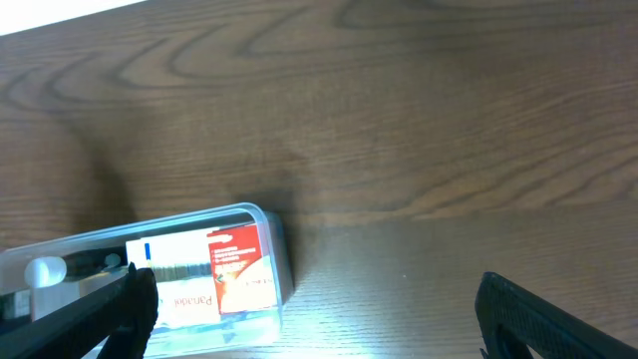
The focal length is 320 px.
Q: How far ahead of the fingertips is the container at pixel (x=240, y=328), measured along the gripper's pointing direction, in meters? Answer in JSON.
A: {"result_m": 0.177}
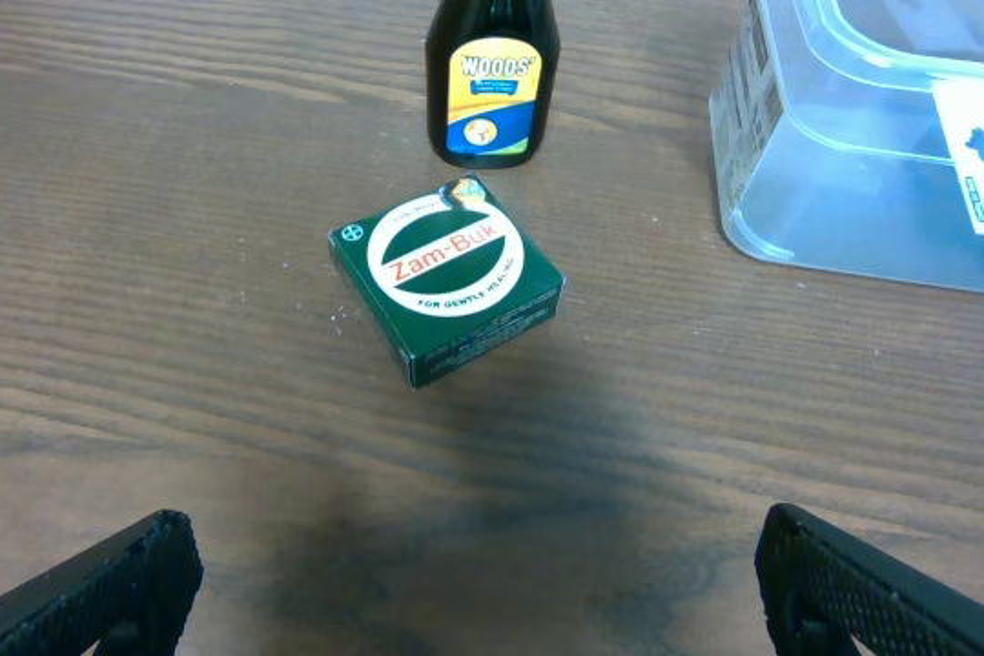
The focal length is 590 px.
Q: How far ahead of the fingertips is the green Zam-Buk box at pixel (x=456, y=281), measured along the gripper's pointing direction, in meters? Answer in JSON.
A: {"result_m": 0.124}
